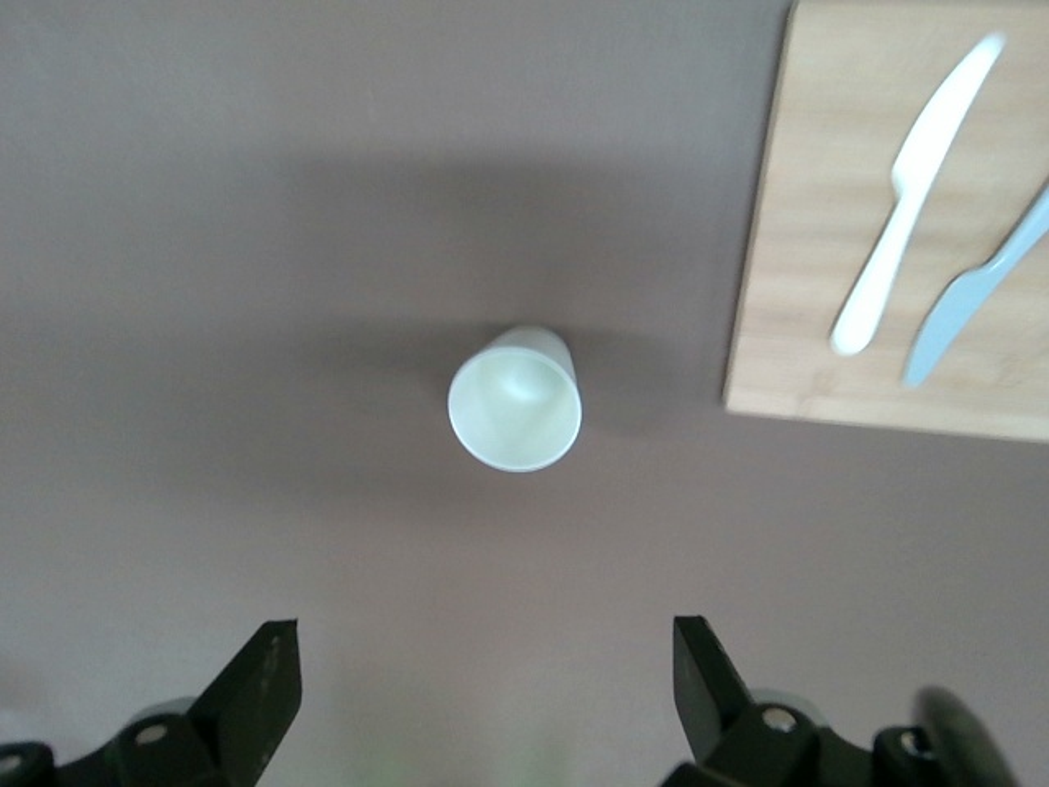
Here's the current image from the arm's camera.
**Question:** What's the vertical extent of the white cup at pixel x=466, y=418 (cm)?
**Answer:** Its top is 7.8 centimetres up.

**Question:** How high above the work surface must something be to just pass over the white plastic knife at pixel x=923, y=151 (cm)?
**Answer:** It reaches 1.9 centimetres.

